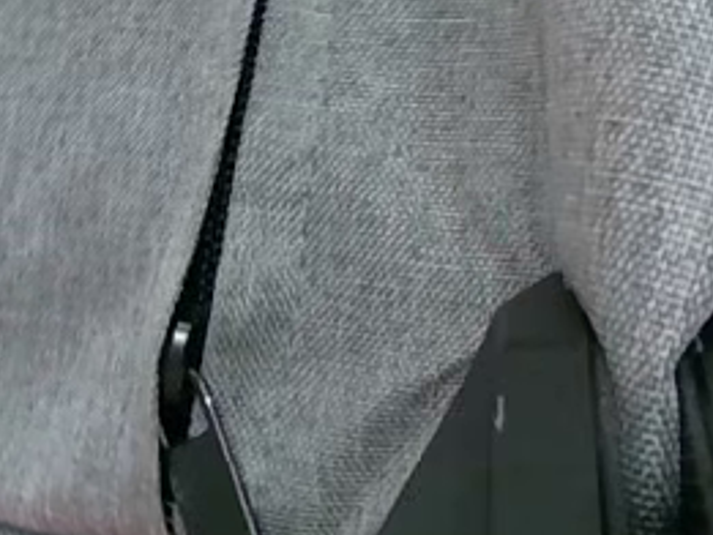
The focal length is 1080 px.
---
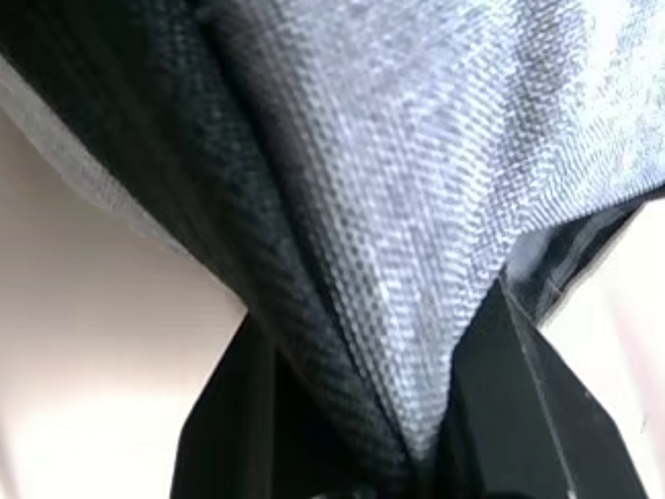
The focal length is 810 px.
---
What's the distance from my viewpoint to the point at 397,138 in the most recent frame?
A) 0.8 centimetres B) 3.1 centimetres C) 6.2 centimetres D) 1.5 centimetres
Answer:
C
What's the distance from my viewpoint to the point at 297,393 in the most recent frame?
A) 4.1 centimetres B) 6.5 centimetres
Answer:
B
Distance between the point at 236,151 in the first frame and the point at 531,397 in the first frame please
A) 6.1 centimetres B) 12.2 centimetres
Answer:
A
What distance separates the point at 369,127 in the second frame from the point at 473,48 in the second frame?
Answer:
1.7 centimetres
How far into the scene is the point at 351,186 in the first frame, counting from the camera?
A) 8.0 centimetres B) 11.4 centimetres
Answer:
B
